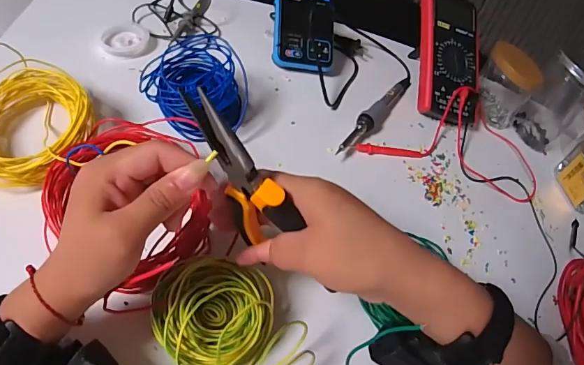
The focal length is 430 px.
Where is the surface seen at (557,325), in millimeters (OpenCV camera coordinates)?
(325, 155, 416)

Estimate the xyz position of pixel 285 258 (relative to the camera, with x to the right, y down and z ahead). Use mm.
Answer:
(-3, 42, 235)

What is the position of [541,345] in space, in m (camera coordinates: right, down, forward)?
(0.186, 0.108, 0.254)

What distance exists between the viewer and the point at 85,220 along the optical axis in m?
0.205

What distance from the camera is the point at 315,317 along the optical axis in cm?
34.7

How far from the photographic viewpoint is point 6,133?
1.199 feet

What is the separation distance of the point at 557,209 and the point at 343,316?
1.288ft

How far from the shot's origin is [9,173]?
0.310 m

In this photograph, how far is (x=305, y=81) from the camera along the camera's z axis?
0.515m

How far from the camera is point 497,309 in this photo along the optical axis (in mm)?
245

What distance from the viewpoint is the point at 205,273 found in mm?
306

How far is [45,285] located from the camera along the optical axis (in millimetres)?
207

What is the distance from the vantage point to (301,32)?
0.508 metres
